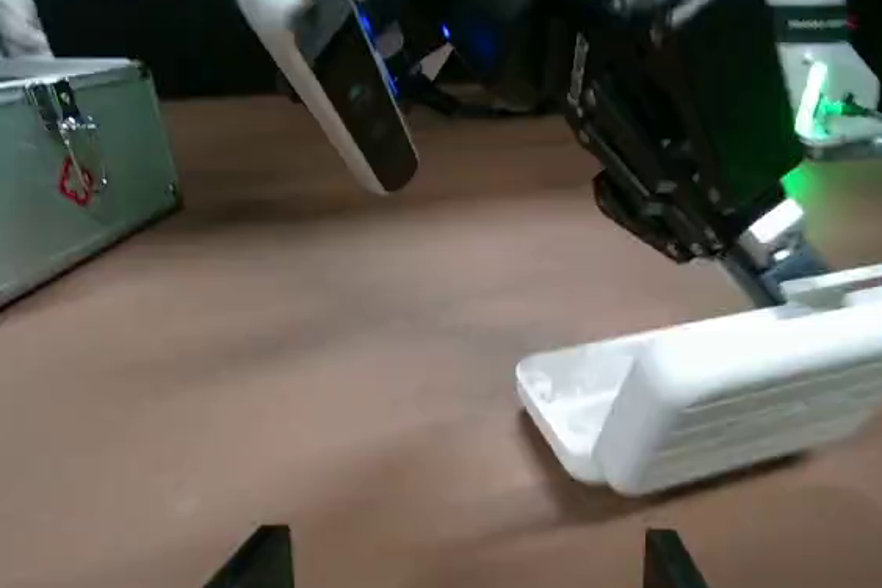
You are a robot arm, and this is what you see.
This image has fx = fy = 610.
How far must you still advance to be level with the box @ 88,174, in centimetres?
The gripper's remaining advance to be level with the box @ 88,174 is 28.0 cm.
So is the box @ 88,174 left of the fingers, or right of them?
In this image, the box @ 88,174 sits on the gripper's left.
